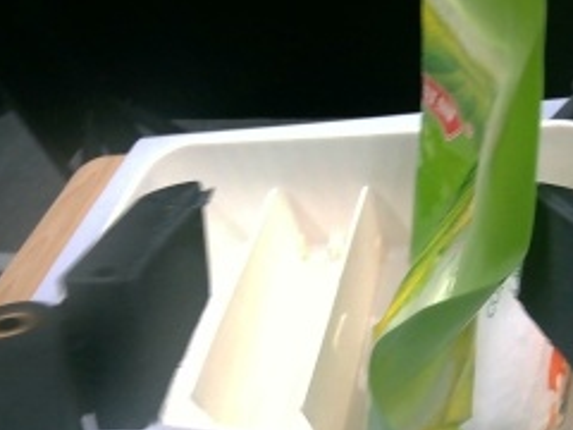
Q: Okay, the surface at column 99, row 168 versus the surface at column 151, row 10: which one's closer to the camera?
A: surface at column 99, row 168
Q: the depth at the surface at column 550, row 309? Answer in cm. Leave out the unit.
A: 9.0
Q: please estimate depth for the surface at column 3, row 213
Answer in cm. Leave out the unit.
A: 178.2
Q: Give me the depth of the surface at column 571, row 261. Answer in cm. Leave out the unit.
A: 8.3
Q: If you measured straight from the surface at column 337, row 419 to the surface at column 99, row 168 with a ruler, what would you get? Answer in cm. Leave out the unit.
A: 39.4
